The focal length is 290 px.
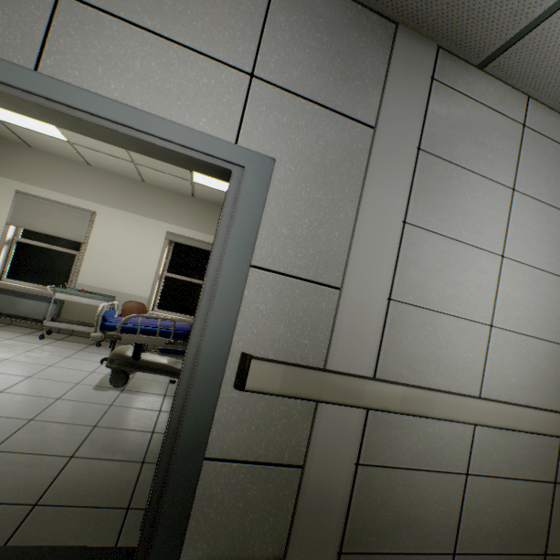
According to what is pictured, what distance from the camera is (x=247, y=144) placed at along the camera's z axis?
61.7 inches

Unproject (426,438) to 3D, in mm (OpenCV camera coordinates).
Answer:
(909, 981, 1806)

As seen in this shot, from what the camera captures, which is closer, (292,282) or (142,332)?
(292,282)

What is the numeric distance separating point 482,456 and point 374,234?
1.65 m

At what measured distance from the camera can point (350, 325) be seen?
166 centimetres

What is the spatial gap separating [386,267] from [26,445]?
9.47ft

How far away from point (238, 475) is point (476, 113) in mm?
2682

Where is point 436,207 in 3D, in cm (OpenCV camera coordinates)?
(100, -46, 187)

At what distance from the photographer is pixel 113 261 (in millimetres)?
5883

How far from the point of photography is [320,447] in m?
1.60

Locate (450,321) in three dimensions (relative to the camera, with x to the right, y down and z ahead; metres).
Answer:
(1.10, 0.27, 1.88)

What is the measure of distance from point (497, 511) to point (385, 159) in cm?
242

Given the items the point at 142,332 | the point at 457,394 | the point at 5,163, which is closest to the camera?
the point at 457,394

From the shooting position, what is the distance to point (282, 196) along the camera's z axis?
1.61 meters

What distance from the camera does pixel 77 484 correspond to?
6.28ft

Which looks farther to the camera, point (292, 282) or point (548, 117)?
point (548, 117)

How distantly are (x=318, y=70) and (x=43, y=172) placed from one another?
621cm

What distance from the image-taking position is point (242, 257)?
59.5 inches

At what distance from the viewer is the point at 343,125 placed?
172cm

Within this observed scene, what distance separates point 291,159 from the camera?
1.63 meters

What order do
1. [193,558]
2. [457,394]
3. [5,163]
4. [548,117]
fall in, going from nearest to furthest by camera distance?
[193,558] → [457,394] → [548,117] → [5,163]

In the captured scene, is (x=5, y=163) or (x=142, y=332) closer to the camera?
(x=142, y=332)

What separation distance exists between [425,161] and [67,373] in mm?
4531
